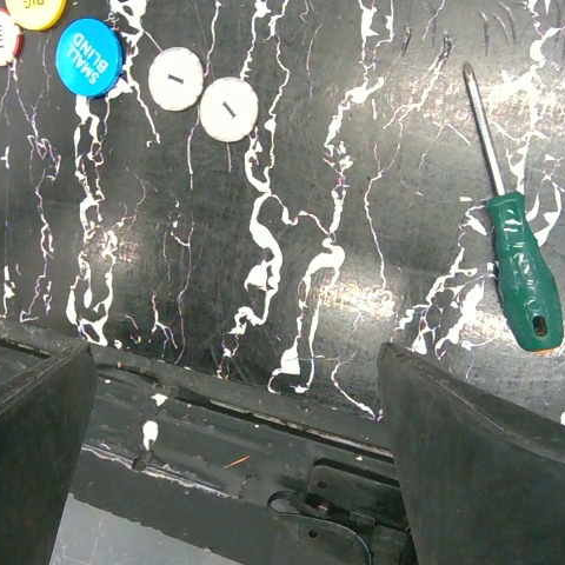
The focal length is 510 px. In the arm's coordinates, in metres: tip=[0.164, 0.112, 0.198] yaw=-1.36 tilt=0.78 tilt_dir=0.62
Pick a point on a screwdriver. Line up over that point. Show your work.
Screwdriver: at (525, 281)
Going straight down, the gripper lands at: (343, 269)
Offset right in the image ≈ 0.099 m
Offset up in the image ≈ 0.000 m
Image right, in the arm's axes = (cos(yaw), sin(yaw)) = (cos(-1.36), sin(-1.36)) = (0.209, -0.978)
Image up, in the arm's axes = (-sin(yaw), cos(yaw)) = (0.978, 0.209)
Move = offset right · image right + offset up · image up = 0.099 · (0.209, -0.978) + 0.000 · (0.978, 0.209) = (0.021, -0.097) m
Goal = tip + move = (0.164, 0.112) + (0.021, -0.097) = (0.185, 0.015) m
Length of the move = √(0.021² + (-0.097)²) = 0.099 m
Lined up to begin with (within 0.02 m)? 0.099 ≥ 0.02, so no
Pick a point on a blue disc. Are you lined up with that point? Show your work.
Blue disc: at (88, 50)
Going straight down, the gripper lands at: (343, 269)
Offset right in the image ≈ -0.174 m
Offset up in the image ≈ 0.145 m
Image right, in the arm's axes = (cos(yaw), sin(yaw)) = (cos(-1.36), sin(-1.36)) = (0.209, -0.978)
Image up, in the arm's axes = (-sin(yaw), cos(yaw)) = (0.978, 0.209)
Move = offset right · image right + offset up · image up = -0.174 · (0.209, -0.978) + 0.145 · (0.978, 0.209) = (0.105, 0.200) m
Goal = tip + move = (0.164, 0.112) + (0.105, 0.200) = (0.269, 0.312) m
Length of the move = √(0.105² + 0.200²) = 0.226 m
Lined up (within 0.02 m)? 0.226 ≥ 0.02, so no
